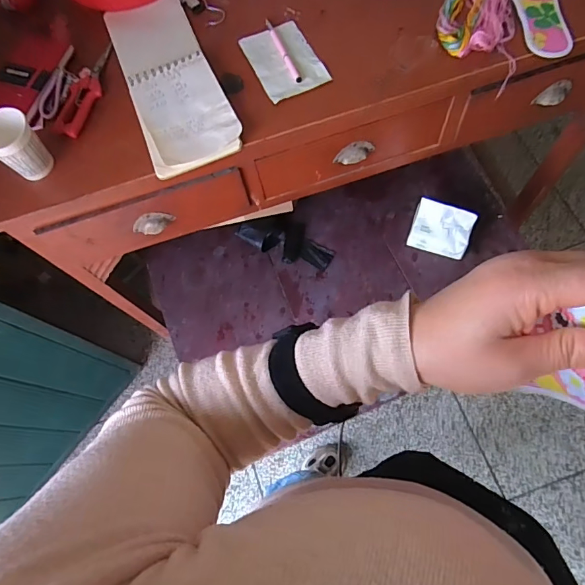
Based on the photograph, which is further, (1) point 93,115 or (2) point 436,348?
(1) point 93,115

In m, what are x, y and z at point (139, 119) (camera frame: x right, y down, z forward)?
(-0.238, -0.269, 0.687)

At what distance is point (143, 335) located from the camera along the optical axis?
149.4cm

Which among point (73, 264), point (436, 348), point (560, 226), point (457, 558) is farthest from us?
point (560, 226)

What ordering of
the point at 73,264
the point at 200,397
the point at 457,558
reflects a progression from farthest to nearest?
1. the point at 73,264
2. the point at 200,397
3. the point at 457,558

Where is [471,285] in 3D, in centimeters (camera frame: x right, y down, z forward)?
(9.8, -0.4, 24.2)

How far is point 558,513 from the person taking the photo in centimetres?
115.7

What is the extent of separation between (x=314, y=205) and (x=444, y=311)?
804mm

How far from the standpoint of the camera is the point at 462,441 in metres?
1.233

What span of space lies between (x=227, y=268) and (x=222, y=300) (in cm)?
7.6

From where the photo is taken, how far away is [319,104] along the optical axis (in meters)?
0.683

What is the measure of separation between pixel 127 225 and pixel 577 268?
72.5 centimetres

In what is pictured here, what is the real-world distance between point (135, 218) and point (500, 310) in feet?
2.250

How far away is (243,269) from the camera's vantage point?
3.295 feet

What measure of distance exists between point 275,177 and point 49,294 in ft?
2.962

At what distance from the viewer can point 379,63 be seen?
69.6cm

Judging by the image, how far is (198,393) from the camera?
1.019ft

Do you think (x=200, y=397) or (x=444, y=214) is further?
(x=444, y=214)

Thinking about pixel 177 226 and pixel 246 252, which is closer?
pixel 177 226

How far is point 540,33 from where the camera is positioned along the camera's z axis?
680mm

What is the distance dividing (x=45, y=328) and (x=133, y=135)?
52.4 centimetres

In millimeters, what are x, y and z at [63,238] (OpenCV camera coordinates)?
(-396, -94, 763)

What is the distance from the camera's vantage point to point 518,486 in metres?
1.174
